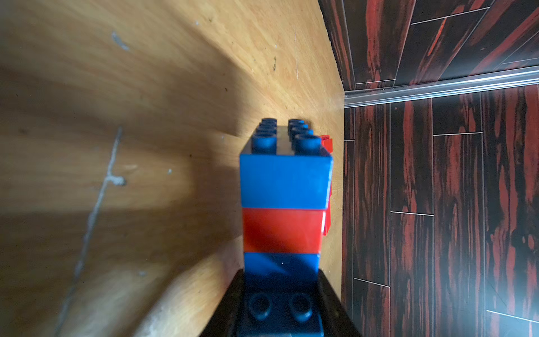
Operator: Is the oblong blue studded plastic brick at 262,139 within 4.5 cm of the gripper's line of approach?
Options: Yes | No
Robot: No
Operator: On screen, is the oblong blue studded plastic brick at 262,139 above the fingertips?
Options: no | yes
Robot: yes
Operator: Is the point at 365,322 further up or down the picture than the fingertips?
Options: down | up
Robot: down
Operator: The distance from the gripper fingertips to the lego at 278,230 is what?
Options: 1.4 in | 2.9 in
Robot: 1.4 in
